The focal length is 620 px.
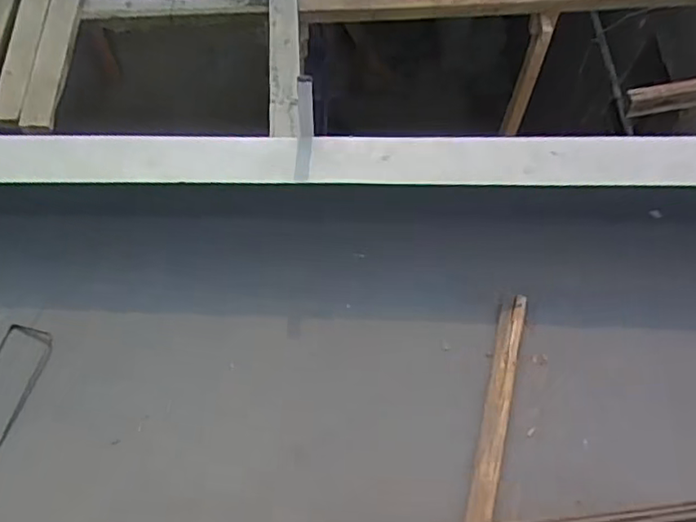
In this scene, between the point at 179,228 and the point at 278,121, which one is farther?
the point at 278,121

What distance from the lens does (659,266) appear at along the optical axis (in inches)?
59.92

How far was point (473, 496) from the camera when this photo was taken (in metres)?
1.243

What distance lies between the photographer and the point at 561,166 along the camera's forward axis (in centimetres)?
140.6

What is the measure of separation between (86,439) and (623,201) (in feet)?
4.381

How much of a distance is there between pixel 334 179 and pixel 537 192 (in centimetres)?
47.8

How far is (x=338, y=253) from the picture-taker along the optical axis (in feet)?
4.686

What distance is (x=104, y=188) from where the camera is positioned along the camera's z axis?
134.0 cm

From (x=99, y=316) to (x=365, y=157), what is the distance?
68.8 cm

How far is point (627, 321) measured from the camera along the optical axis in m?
1.533

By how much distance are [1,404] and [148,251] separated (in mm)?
448

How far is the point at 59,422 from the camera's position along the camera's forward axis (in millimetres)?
1311

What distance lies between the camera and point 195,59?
105.82 inches

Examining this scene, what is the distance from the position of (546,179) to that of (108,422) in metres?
1.100

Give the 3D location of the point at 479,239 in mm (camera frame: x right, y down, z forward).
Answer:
(303, -50, 1451)

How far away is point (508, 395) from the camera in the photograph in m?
1.339

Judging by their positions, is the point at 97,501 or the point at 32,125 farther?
the point at 32,125

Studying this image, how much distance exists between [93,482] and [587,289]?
1.199 m

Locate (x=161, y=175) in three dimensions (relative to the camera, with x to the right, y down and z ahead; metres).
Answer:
(-0.442, -0.202, 1.453)

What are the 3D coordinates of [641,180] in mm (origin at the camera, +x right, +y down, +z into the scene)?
(680, -186, 1474)
